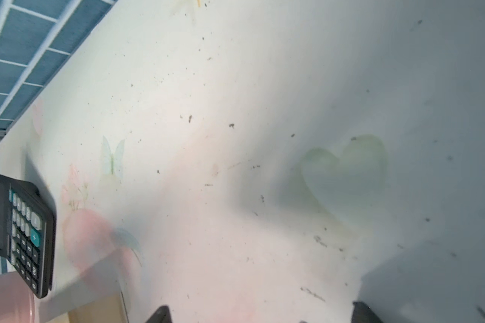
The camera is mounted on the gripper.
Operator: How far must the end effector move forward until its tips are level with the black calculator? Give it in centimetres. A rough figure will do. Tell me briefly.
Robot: The black calculator: 21 cm.
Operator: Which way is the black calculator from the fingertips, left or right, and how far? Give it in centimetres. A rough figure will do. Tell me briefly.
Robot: Just about 31 cm left.
